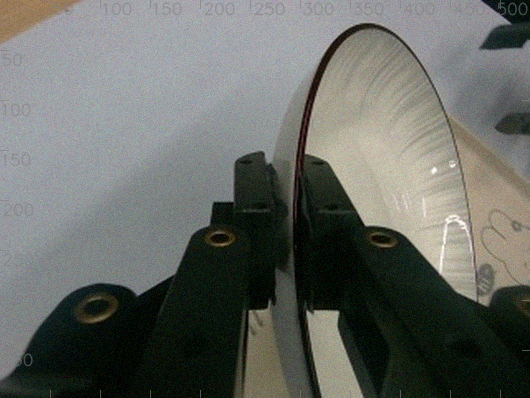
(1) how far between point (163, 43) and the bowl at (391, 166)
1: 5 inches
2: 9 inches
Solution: 2
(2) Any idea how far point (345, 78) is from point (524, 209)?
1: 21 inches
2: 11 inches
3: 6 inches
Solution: 2
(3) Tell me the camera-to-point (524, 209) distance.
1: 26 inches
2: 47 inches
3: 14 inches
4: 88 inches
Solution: 3
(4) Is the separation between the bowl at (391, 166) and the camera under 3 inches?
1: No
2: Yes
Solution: 1
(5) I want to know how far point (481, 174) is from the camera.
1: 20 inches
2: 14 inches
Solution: 2
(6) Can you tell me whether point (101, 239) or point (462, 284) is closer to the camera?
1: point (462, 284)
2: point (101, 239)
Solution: 1
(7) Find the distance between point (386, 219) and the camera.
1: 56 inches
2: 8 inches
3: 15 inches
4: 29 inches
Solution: 2
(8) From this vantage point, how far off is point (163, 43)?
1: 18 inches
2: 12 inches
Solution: 2
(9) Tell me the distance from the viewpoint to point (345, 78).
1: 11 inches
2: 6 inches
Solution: 2
